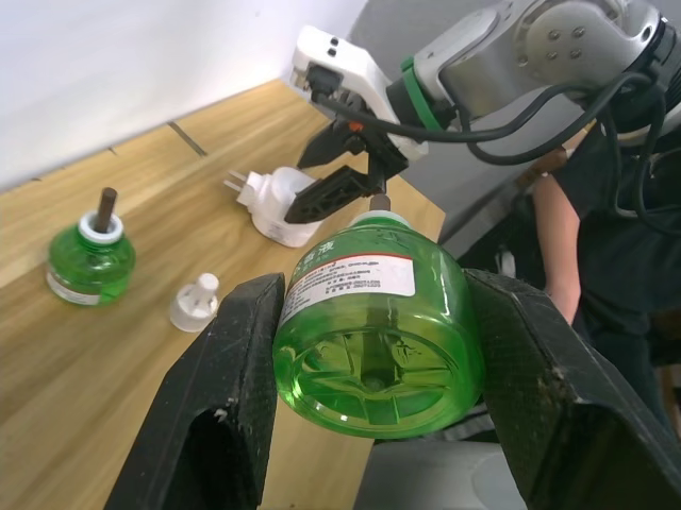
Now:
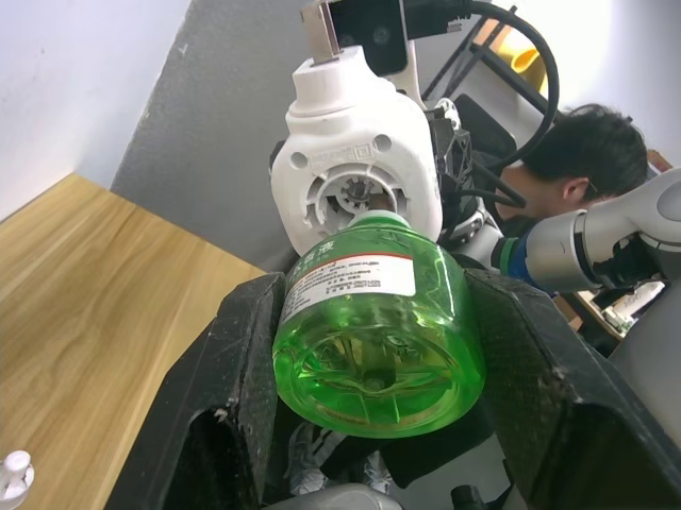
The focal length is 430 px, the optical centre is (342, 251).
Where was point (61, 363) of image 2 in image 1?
[249, 227]
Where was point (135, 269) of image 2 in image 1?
[320, 170]
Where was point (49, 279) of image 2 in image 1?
[249, 157]
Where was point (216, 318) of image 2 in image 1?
on the gripper
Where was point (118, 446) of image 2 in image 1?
hidden
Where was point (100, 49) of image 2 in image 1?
out of view
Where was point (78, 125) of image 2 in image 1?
[294, 23]
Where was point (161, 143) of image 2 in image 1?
hidden
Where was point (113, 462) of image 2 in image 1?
hidden
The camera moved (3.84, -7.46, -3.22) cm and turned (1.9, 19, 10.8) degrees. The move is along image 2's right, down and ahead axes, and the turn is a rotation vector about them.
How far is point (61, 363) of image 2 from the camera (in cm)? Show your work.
In image 1: (249, 227)
Lens distortion: small
Without the rotation = (249, 227) rotated by (-1.9, -19, -10.8) degrees = (81, 274)
Parallax in y = 274 − 363 = -89 px
Pixels from centre = 274 − 251 = 23 px
Depth = (focal length × move down − pixels from centre × move ahead) ÷ parallax = (430 × (-7.46) − 23 × (-3.22)) ÷ (-89) = (-3207.8 − (-74.06)) ÷ (-89) = -3133.74 ÷ (-89) = 35.2 cm
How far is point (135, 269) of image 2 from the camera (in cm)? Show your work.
In image 1: (320, 170)
Lens distortion: small
Without the rotation = (320, 170) rotated by (-1.9, -19, -10.8) degrees = (155, 199)
Parallax in y = 199 − 269 = -70 px
Pixels from centre = 199 − 251 = -52 px
Depth = (focal length × move down − pixels from centre × move ahead) ÷ parallax = (430 × (-7.46) − (-52) × (-3.22)) ÷ (-70) = (-3207.8 − 167.44) ÷ (-70) = -3375.24 ÷ (-70) = 48.2 cm
